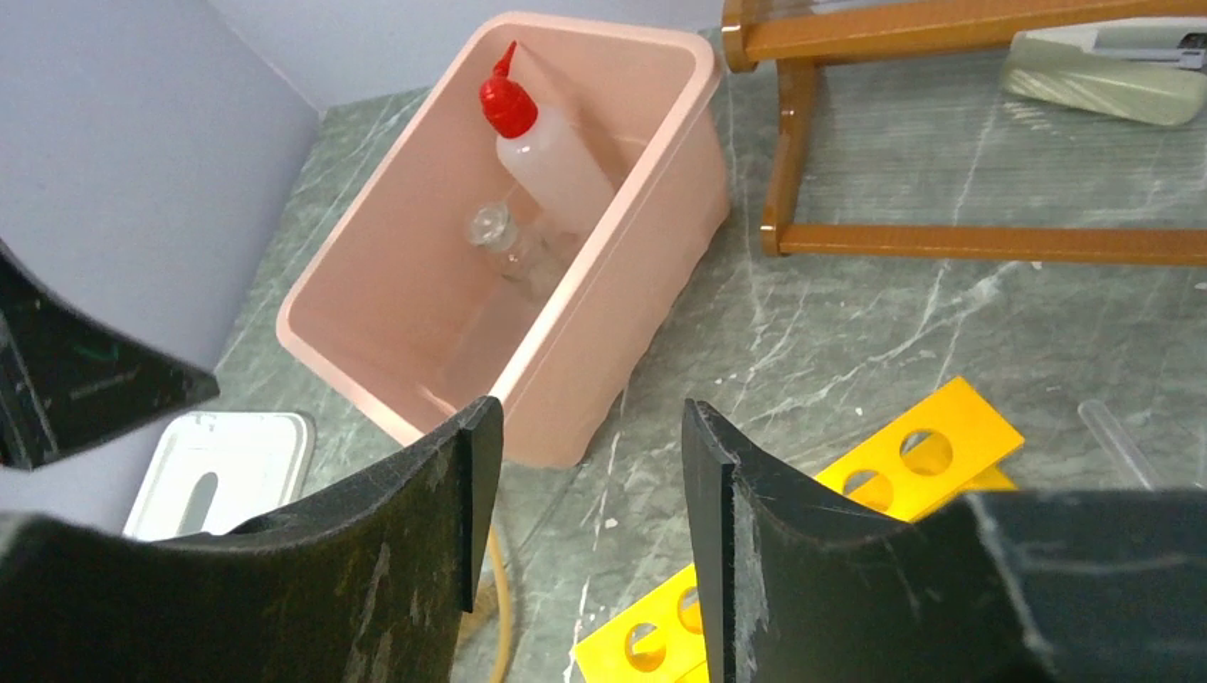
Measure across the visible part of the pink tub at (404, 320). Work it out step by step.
Real size ≈ 23.0 cm
Edge pixels: (394, 146), (668, 310)
Size in pixels = √((668 − 394)² + (310 − 146)²) = 319 px
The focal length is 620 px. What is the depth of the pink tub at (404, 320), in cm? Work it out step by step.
Depth = focal length × real size / size in pixels = 620 × 23.0 / 319 = 44.7 cm
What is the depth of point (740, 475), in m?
0.09
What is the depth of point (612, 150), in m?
0.51
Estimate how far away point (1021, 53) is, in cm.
38.5
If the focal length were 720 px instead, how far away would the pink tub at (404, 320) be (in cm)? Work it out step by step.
Depth = focal length × real size / size in pixels = 720 × 23.0 / 319 = 51.9 cm
